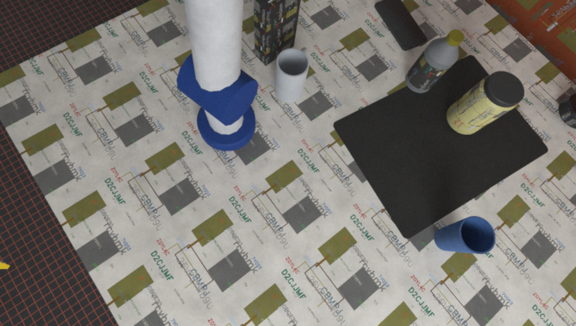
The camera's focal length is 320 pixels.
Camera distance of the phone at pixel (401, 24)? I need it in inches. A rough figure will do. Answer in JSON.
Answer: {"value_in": 32}
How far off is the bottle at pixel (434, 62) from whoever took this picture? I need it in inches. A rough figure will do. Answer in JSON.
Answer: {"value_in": 26}
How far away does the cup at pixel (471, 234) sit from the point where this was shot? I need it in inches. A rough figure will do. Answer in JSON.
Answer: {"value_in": 25}
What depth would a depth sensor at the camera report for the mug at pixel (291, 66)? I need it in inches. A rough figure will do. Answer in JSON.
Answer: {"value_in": 28}
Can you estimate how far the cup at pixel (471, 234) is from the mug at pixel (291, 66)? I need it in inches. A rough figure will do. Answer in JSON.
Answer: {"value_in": 20}
